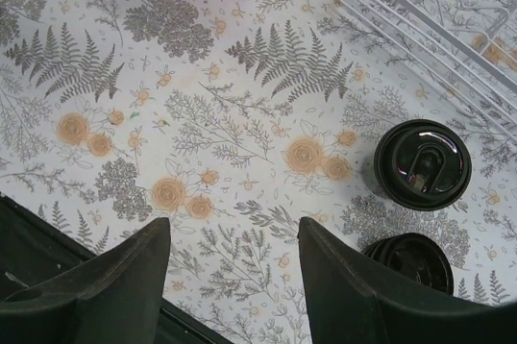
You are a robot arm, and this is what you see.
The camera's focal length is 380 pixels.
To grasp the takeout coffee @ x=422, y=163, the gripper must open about 8 centimeters.
